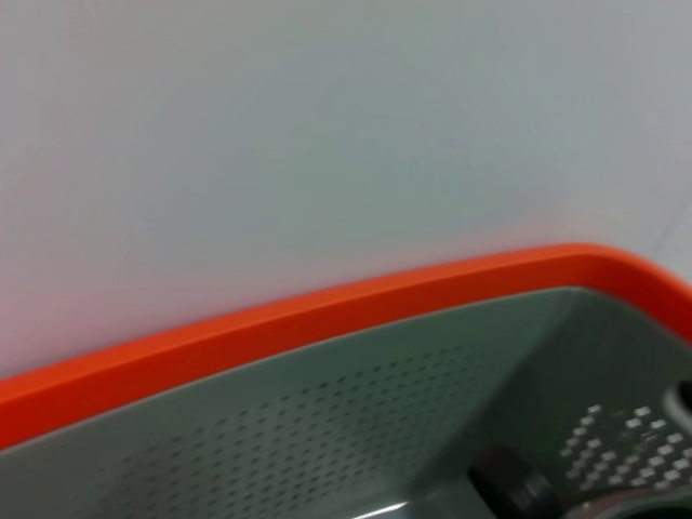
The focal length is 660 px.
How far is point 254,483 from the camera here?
1.060 ft

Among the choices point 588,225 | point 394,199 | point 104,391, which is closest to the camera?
point 104,391

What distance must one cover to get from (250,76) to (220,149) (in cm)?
2.8

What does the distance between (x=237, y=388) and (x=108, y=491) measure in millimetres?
63

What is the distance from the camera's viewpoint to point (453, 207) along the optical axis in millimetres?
298

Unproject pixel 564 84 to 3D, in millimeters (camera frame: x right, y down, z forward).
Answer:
(97, -77, 285)

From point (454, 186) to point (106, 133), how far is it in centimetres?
14.7

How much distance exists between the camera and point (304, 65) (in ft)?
0.751

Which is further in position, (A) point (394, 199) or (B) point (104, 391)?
(A) point (394, 199)

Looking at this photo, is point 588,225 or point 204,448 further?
point 588,225

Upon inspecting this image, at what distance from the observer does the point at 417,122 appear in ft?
0.853

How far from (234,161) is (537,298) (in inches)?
7.48

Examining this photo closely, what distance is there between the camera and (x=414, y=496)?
422 millimetres

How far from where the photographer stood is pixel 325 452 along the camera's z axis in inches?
13.44

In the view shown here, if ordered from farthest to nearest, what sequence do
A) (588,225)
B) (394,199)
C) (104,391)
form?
(588,225) > (394,199) > (104,391)

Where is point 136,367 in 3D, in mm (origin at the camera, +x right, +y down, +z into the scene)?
(-71, 36, 232)

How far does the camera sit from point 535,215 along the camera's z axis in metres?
0.334

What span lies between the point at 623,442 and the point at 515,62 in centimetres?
22.5

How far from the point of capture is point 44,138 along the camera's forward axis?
0.675 ft

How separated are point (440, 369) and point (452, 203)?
98mm

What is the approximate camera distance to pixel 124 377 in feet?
0.760

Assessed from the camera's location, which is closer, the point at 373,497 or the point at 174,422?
the point at 174,422

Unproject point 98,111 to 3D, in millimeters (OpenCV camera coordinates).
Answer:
(-75, -48, 208)
